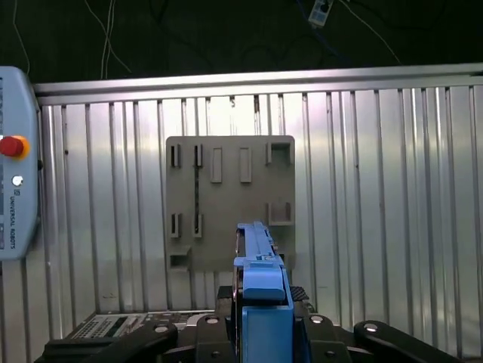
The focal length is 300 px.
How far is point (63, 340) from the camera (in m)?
0.36
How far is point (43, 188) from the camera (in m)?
0.49
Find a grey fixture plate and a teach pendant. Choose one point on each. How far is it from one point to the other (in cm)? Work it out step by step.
Grey fixture plate: pixel (227, 197), depth ≈ 48.5 cm
Teach pendant: pixel (11, 189), depth ≈ 45.3 cm
Difference in the image plane ≈ 32.9 cm
Depth difference = 48.5 − 45.3 = 3.2 cm
Total distance = √(difference in the image plane² + depth difference²) = √(32.9² + 3.2²) = 33.1 cm
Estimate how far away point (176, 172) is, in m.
0.49
